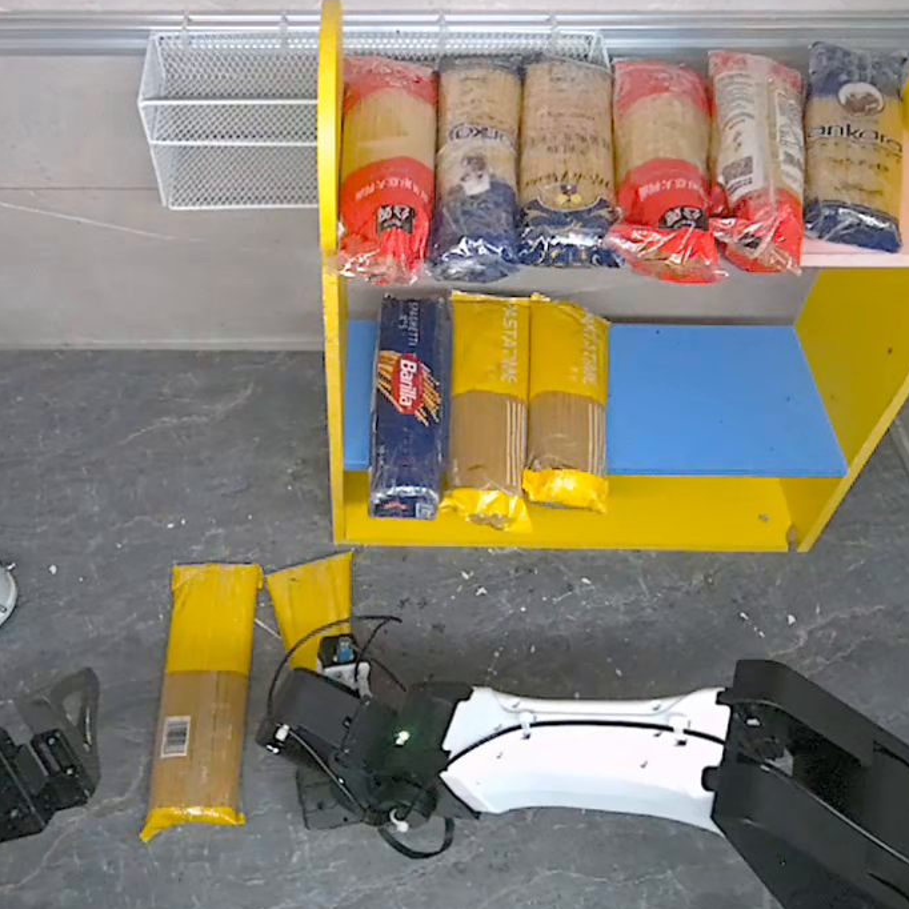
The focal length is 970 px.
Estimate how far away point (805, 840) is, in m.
0.46
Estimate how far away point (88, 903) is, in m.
0.82
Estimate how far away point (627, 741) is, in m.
0.53
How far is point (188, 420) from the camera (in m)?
1.16
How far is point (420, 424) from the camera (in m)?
0.92
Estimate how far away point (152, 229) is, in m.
1.14
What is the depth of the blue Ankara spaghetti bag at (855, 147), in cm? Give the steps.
True span ≈ 7.9 cm
Edges: (805, 147), (905, 147)
Span in the image = 905 - 805 = 100 px
Depth = focal length × true span / span in the image = 970 × 7.9 / 100 = 76.6 cm
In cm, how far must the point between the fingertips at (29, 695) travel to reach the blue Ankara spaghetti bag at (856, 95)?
80.3
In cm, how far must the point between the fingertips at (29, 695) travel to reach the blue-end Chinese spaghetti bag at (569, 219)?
49.6
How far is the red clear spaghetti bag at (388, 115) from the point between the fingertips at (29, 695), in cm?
51.7
